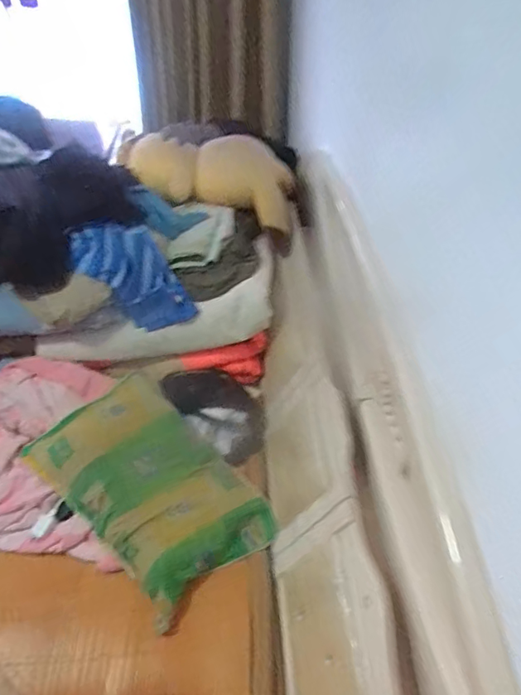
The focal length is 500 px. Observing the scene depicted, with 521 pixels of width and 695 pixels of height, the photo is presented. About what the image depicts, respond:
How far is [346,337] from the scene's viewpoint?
1.999m

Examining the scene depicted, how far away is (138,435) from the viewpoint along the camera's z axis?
1334 millimetres

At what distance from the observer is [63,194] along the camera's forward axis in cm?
148.8

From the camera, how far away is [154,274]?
1463 mm

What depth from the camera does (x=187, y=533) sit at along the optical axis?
1227mm

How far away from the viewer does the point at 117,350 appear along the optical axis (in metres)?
1.505

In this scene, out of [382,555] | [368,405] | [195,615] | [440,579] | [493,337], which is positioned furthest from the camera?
[493,337]

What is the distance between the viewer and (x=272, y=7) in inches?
97.24

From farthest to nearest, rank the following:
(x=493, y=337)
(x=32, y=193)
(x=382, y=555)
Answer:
1. (x=493, y=337)
2. (x=32, y=193)
3. (x=382, y=555)

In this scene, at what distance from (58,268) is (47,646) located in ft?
3.179

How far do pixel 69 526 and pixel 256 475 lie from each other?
0.492 metres

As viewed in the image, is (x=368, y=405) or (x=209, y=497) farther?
(x=209, y=497)

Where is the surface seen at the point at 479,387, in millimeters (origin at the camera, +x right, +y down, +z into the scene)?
(901, 167, 1990)

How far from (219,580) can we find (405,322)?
55.77 inches

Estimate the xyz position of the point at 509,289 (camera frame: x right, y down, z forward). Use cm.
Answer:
(97.5, -22.2, 191.7)

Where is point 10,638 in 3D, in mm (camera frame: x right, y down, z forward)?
(-576, 674, 1143)

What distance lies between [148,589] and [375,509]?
2.005 feet

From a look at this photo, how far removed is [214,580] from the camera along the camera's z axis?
3.930 ft

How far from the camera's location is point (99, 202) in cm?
146.1

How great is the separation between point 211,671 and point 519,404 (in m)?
1.390

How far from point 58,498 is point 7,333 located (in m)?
0.500

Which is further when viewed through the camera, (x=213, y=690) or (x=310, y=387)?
(x=310, y=387)
